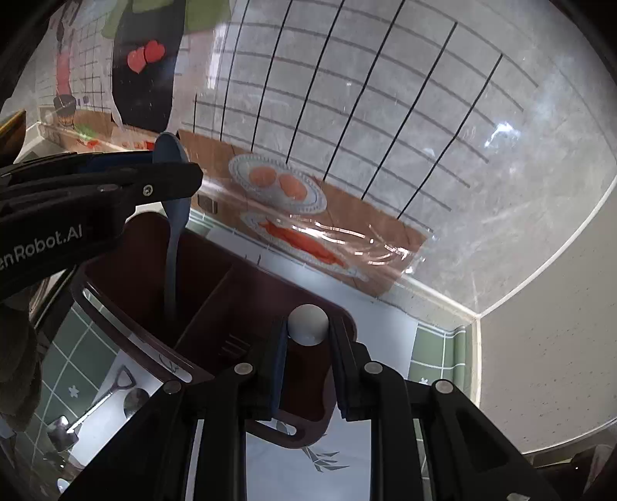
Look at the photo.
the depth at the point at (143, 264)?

around 17.0 centimetres

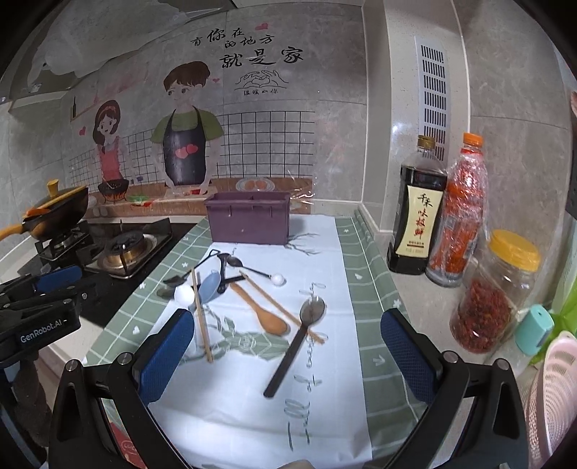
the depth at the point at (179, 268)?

around 41.6 centimetres

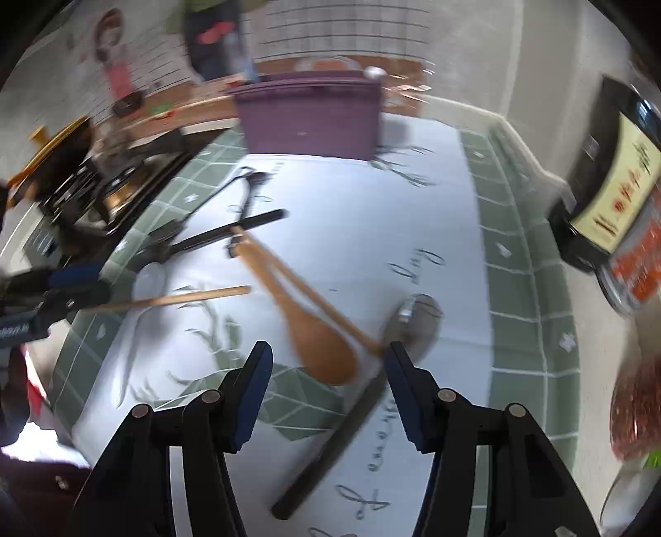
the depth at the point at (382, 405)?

around 13.7 centimetres

